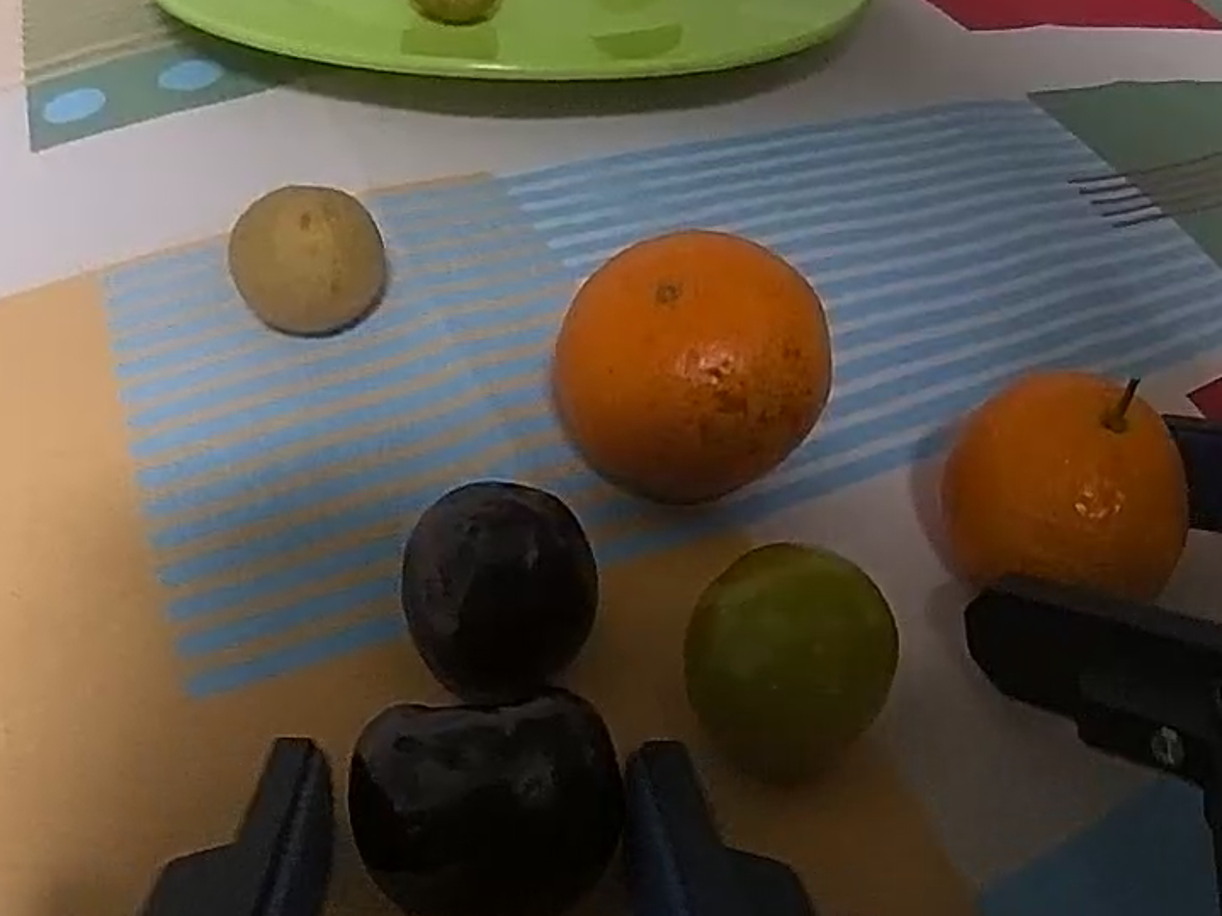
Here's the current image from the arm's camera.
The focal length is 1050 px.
Question: Down or up: in the picture, where is the orange at [690, 352] compared with the dark round fruit at [502, 582]?
Answer: up

Question: Is the orange at [690, 352] less wide than 0.03 m? Answer yes or no.
Answer: no

Question: Someone wants to drag the orange at [690, 352] to the dark round fruit at [502, 582]. Do they drag it right or left in the picture?
Answer: left

